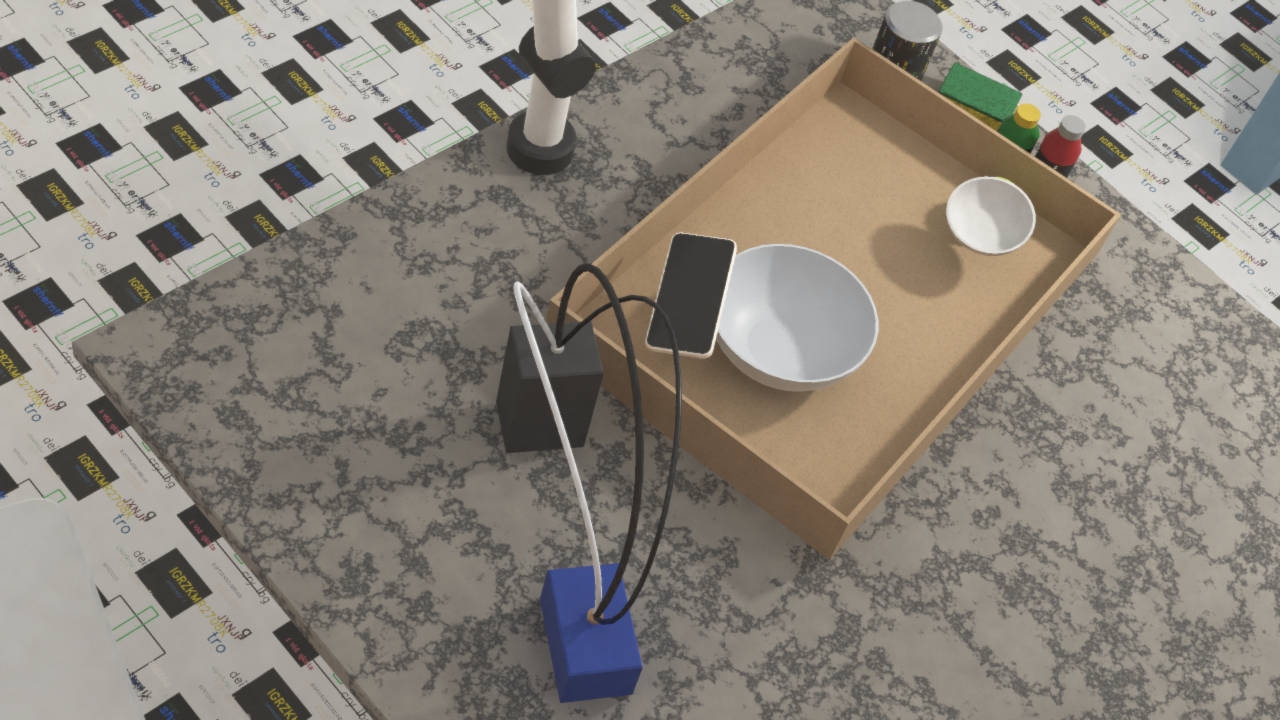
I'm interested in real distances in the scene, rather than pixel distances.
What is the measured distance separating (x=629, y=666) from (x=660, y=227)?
1.897 ft

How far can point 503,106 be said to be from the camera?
338.6cm

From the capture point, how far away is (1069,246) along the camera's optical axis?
221.8 centimetres

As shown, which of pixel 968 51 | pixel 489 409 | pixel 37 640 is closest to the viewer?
pixel 489 409

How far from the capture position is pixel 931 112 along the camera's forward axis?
2252 millimetres

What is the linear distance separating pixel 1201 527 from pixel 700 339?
1.971 feet

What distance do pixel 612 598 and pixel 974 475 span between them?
476 mm

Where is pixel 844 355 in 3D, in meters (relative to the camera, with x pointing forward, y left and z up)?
(2.027, -0.230, 0.005)

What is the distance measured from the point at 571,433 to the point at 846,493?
12.08 inches

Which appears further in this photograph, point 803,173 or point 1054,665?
point 803,173

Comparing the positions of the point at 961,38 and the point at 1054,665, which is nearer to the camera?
the point at 1054,665

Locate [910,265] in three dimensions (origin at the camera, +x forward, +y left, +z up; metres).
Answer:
(2.154, -0.324, 0.113)

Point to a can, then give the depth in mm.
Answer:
(909,36), 2233 mm

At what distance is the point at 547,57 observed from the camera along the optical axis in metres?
2.002

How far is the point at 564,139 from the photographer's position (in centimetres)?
213.3

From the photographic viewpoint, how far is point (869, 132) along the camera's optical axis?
2.274 meters

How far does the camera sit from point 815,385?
194.7 cm

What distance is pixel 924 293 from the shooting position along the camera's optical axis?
213.2cm
